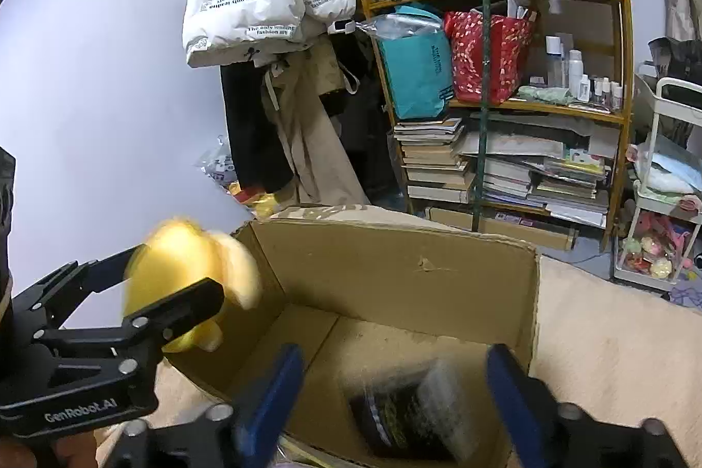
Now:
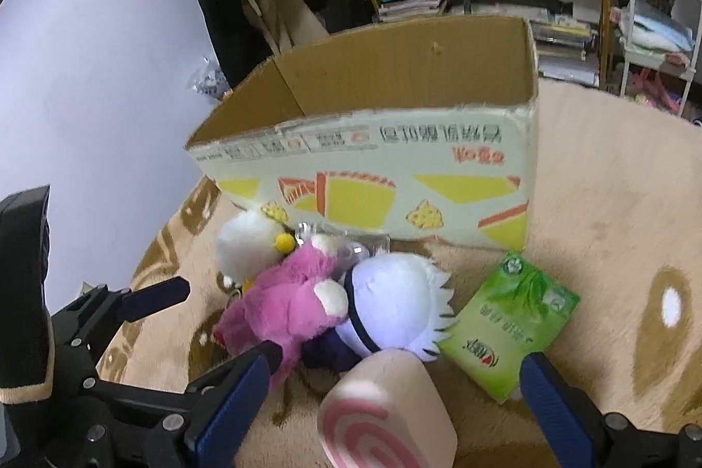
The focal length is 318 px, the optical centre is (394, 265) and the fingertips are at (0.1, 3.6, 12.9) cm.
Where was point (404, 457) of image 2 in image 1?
out of view
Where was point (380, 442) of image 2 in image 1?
out of view
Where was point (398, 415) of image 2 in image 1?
out of view
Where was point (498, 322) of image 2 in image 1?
out of view
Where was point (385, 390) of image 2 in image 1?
out of view
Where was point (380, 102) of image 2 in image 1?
[360, 304]
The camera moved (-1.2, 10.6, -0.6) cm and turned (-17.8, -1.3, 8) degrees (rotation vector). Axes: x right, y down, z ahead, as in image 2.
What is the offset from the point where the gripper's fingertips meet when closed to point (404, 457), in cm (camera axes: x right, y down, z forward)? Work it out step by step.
Same point in image 1: out of view, so can't triangulate
Depth ≈ 12.3 cm
Right of the camera ≈ 0.4 cm
Down from the camera ≈ 8.6 cm
From the fingertips = (right, down, depth) - fingertips = (0.4, 8.6, 12.3) - (0.1, 3.6, 12.9) = (0.3, 5.0, -0.6) cm
Between the fingers? no
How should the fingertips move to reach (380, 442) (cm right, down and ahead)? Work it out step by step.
Same point in image 1: out of view, so can't triangulate
Depth ≈ 12.6 cm
Right of the camera ≈ -0.7 cm
Down from the camera ≈ 7.9 cm
From the fingertips = (right, down, depth) - fingertips = (-0.7, 7.9, 12.6) - (0.1, 3.6, 12.9) = (-0.8, 4.3, -0.3) cm
Between the fingers? no
